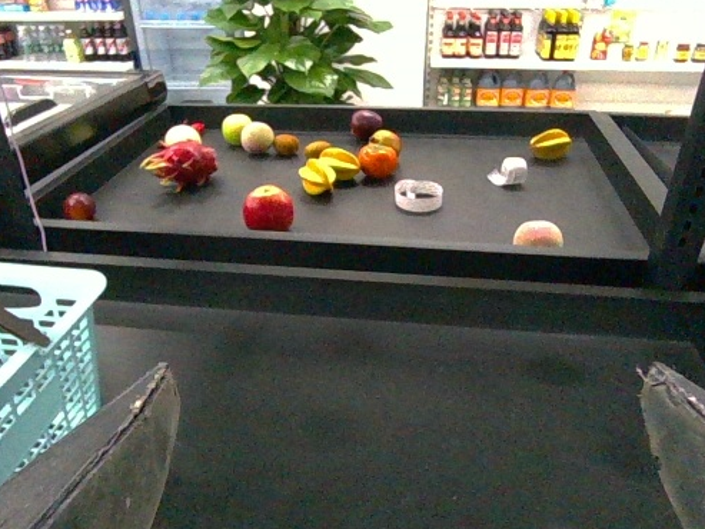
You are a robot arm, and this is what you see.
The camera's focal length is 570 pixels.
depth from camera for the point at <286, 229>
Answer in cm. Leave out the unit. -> 104.1
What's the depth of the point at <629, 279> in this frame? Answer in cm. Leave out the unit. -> 85.2
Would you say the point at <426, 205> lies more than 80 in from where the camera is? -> no
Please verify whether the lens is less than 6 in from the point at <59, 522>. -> yes
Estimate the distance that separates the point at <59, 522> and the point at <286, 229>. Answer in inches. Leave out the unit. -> 38.7
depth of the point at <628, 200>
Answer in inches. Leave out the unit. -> 43.6
